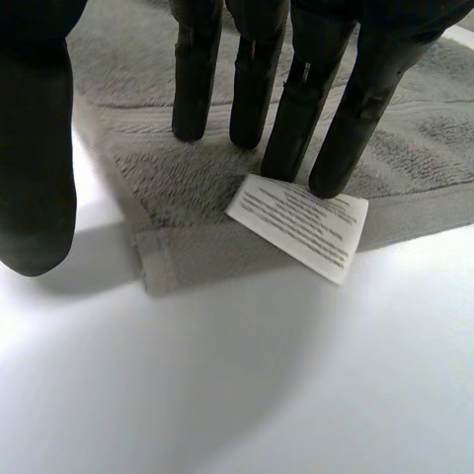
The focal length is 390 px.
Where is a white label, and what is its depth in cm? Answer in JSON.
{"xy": [298, 225], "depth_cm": 14.9}
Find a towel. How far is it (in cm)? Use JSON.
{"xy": [432, 148], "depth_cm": 20.8}
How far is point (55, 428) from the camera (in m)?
0.09
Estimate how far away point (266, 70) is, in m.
0.14
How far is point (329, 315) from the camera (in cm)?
12.5
